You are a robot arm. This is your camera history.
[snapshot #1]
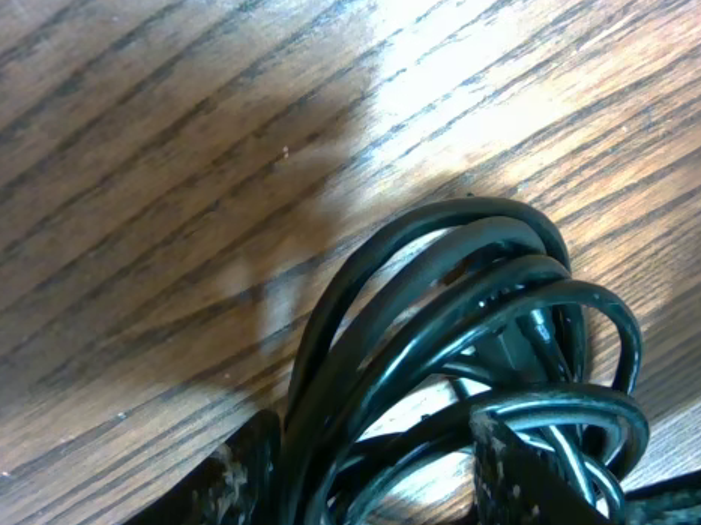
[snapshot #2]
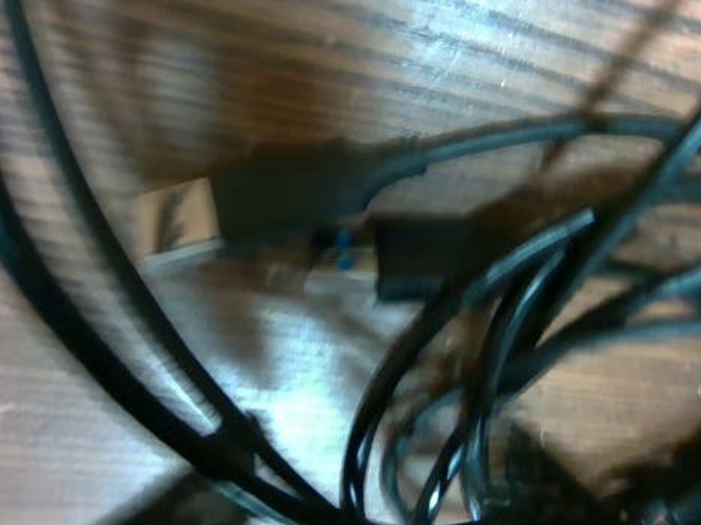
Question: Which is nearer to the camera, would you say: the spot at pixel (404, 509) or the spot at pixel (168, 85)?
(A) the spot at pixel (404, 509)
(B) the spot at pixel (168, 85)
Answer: (B)

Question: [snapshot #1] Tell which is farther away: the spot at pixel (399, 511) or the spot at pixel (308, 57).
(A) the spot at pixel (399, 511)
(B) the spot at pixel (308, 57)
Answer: (A)

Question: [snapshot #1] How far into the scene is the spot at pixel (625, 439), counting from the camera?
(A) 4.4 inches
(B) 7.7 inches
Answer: (A)

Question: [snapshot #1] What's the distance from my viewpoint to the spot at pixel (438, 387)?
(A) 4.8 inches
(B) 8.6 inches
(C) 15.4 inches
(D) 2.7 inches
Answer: (A)

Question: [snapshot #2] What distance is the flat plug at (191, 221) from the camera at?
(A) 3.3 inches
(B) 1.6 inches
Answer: (A)

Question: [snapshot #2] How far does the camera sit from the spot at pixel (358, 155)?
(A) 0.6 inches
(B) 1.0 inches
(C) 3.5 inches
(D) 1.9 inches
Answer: (C)

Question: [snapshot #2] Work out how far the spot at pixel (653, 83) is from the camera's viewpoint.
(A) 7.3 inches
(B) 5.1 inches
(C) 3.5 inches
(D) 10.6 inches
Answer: (C)

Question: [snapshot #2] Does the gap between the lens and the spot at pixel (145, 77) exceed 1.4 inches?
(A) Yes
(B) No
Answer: (A)

